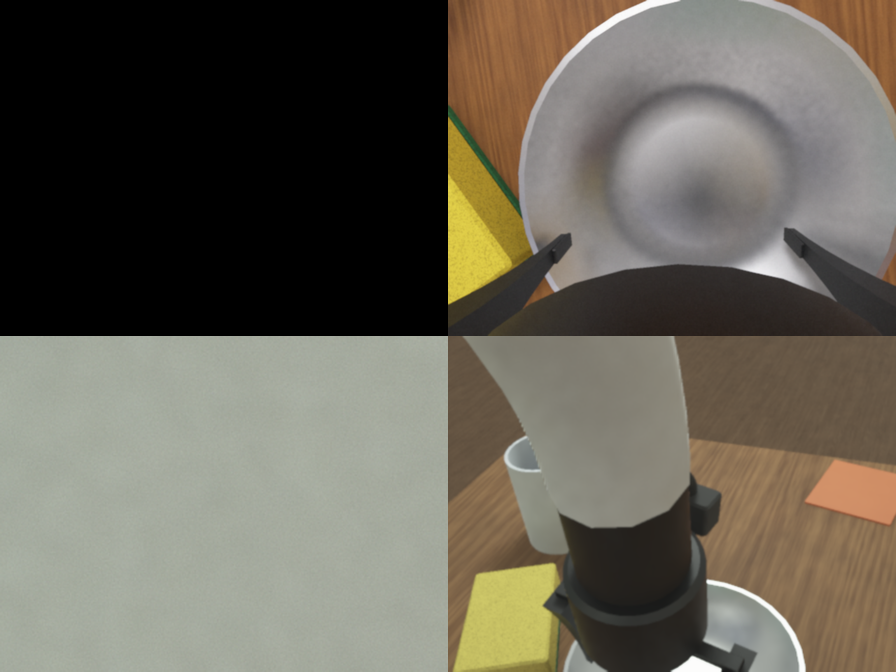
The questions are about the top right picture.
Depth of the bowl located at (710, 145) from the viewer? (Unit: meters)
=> It's 0.148 meters away.
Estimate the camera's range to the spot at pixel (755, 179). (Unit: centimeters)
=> About 14.6 centimeters from the camera.
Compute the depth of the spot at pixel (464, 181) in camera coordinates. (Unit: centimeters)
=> It's roughly 14.1 centimeters from the lens.
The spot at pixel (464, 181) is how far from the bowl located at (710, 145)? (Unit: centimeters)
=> It's about 13.7 centimeters.
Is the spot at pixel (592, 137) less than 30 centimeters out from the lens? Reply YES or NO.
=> YES.
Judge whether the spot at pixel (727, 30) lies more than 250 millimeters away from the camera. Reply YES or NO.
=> NO.
